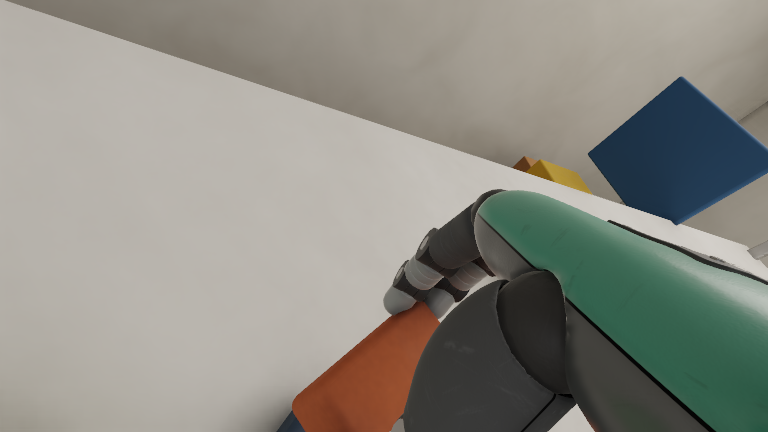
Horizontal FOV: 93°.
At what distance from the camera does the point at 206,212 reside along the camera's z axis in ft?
1.31

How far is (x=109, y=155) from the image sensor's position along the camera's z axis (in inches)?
15.04

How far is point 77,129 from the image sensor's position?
38.2 centimetres

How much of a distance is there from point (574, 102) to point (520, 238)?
7.674 feet

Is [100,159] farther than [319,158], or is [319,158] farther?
[319,158]

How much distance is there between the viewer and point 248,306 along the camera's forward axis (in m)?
0.36

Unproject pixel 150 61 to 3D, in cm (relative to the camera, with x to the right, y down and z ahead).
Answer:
(-31.3, -20.7, 49.5)

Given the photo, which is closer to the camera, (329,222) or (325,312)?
(325,312)

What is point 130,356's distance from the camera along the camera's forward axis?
0.29 metres

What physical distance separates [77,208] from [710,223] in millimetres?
3450

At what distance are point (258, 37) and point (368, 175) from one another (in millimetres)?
1185

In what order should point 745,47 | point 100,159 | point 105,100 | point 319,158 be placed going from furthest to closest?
point 745,47 > point 319,158 > point 105,100 > point 100,159

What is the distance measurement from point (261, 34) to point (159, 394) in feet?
4.86

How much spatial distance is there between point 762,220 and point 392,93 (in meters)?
2.56

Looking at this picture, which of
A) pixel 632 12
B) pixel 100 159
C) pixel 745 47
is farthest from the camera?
pixel 745 47

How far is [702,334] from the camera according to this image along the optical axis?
0.06m

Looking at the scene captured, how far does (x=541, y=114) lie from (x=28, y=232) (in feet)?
7.41

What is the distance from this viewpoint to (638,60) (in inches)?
76.82

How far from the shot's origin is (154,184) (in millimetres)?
388

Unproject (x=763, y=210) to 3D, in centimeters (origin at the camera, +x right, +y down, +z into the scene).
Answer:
(246.2, -3.6, 239.1)

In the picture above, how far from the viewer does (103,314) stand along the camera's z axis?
296 mm

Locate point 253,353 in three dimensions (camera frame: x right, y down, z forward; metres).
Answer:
(-0.119, 0.125, 0.335)

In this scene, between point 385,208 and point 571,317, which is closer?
point 571,317
